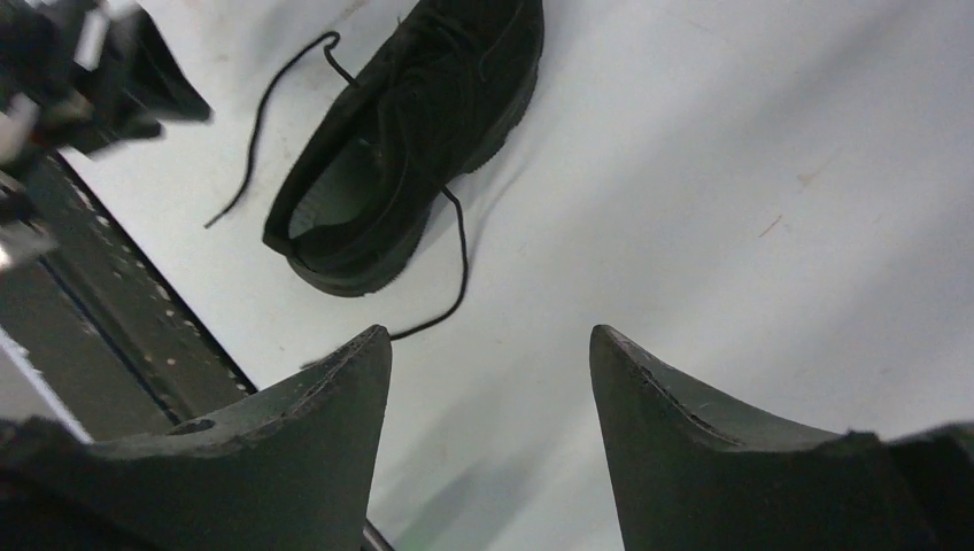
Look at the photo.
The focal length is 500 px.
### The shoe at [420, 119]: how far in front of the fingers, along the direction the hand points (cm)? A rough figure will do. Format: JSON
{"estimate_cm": 19}

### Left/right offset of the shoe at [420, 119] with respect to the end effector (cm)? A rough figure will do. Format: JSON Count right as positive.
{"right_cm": -4}

